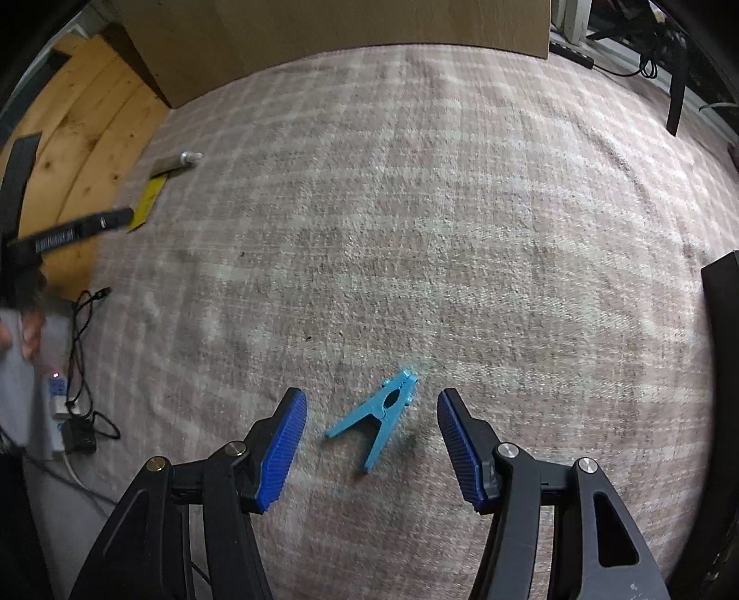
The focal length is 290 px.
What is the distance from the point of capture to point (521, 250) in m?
0.147

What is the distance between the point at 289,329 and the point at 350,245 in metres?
0.064

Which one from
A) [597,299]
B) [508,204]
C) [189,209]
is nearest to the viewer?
[597,299]

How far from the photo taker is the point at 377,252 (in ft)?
0.544

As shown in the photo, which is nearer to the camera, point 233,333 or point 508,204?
point 508,204

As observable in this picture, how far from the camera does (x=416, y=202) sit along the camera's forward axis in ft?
0.547

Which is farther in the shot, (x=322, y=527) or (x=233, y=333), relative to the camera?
(x=233, y=333)

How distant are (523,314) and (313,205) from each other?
0.151m

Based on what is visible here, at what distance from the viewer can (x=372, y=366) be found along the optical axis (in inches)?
6.07

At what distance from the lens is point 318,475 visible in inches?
5.84

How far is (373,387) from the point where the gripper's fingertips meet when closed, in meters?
0.022

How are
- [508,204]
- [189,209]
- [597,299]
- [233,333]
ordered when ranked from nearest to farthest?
[597,299], [508,204], [233,333], [189,209]

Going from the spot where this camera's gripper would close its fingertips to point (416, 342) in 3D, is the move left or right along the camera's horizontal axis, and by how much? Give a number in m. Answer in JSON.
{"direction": "right", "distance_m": 0.024}

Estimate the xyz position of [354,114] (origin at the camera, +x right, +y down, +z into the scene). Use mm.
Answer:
(-13, -174, 195)

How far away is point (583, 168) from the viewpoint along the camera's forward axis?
0.475 feet

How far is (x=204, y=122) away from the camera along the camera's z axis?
254 millimetres

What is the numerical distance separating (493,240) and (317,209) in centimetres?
11.6

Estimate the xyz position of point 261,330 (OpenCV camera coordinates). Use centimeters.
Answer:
(-6.9, 0.7, 17.3)

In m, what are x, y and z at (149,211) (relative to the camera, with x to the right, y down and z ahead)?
(-0.254, -0.125, 0.238)

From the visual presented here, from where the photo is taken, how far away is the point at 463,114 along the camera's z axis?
0.568 ft

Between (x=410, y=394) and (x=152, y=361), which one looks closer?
(x=410, y=394)

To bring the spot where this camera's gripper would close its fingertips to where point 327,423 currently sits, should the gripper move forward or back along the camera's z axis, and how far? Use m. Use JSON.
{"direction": "forward", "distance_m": 0.024}

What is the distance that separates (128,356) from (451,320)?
11.44 inches

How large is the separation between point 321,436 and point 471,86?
0.985 feet

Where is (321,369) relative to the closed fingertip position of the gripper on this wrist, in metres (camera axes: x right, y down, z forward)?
(-0.029, -0.008, 0.031)

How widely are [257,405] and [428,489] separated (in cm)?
11.4

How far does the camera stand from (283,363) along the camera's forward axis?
0.166 metres
